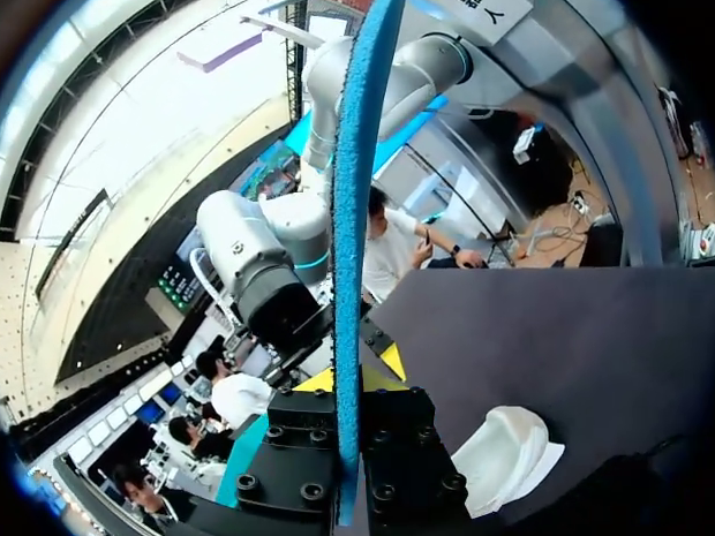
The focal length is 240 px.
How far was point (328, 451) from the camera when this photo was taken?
2.38 inches

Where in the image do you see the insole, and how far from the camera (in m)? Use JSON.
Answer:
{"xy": [356, 209], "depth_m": 0.054}

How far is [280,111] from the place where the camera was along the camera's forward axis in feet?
16.73

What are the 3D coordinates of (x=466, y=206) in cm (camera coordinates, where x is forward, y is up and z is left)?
(186.3, 51.5, -91.6)

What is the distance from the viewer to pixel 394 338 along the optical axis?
0.71 m

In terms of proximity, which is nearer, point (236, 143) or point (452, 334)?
point (452, 334)

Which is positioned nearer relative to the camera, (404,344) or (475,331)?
(475,331)

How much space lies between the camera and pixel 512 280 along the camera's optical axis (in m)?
0.45

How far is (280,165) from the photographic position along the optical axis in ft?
19.95

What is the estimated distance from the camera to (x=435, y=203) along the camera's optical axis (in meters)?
3.10

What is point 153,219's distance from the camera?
160.57 inches

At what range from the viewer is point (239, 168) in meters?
5.55

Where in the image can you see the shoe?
(509, 457)

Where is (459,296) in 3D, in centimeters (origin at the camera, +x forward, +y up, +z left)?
(59.3, -7.4, -26.6)

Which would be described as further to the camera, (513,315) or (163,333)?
(163,333)

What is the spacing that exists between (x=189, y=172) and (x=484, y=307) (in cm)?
594.0

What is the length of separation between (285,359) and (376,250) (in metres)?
1.10

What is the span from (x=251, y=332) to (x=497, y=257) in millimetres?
2024

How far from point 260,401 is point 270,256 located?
4.887ft
